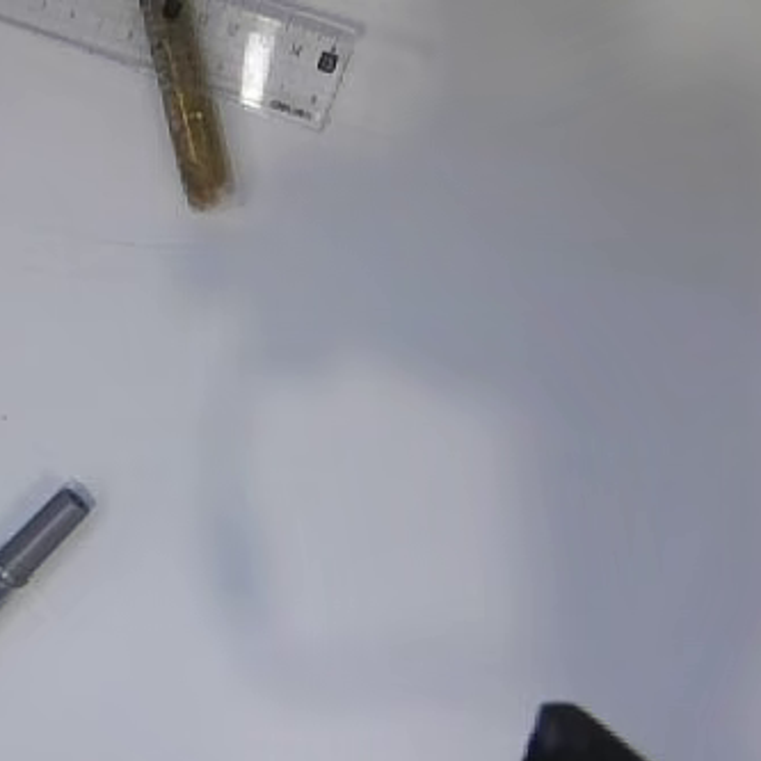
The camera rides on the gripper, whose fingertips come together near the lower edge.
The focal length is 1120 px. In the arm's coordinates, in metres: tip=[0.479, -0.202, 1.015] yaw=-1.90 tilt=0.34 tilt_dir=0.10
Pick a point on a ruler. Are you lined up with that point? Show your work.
Ruler: at (277, 55)
Where the gripper would land: (334, 503)
Error right in the picture ≈ -0.018 m
Error up in the picture ≈ 0.132 m
Picture right, in the arm's axes = (cos(yaw), sin(yaw)) = (cos(-1.90), sin(-1.90)) = (-0.323, -0.946)
Picture up, in the arm's axes = (-sin(yaw), cos(yaw)) = (0.946, -0.323)
Move = error right × picture right + error up × picture up = -0.018 × (-0.323, -0.946) + 0.132 × (0.946, -0.323) = (0.131, -0.026) m
New position = tip + move = (0.479, -0.202) + (0.131, -0.026) = (0.610, -0.228) m
Length of the move = √(0.131² + (-0.026)²) = 0.134 m
Lined up (within 0.02 m)? 0.134 ≥ 0.02, so no
